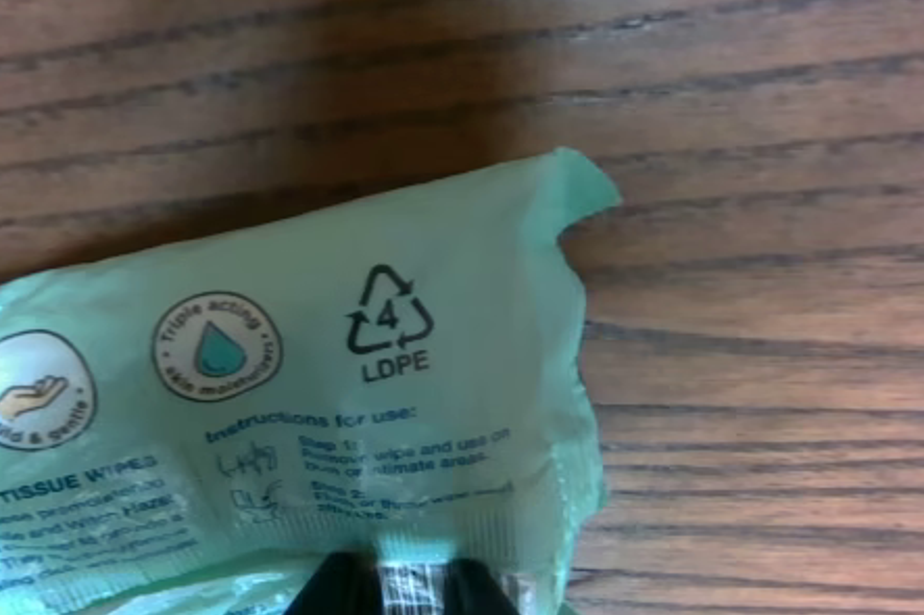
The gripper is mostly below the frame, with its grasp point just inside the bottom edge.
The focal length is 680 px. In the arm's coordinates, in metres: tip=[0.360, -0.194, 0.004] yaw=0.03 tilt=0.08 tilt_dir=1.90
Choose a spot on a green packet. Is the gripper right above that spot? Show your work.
Green packet: pixel (288, 388)
Spot straight below the gripper: (398, 589)
Gap right in the picture ≈ -0.012 m
Gap up in the picture ≈ 0.034 m
Picture right, in the arm's axes = (cos(yaw), sin(yaw)) = (cos(0.03), sin(0.03)) = (1.000, 0.030)
Picture up, in the arm's axes = (-sin(yaw), cos(yaw)) = (-0.030, 1.000)
Move = gap right × picture right + gap up × picture up = -0.012 × (1.000, 0.030) + 0.034 × (-0.030, 1.000) = (-0.013, 0.034) m
Target = tip + move = (0.360, -0.194) + (-0.013, 0.034) = (0.347, -0.160) m
Length of the move = √((-0.013)² + 0.034²) = 0.036 m
Lined up (within 0.02 m)? 0.036 ≥ 0.02, so no
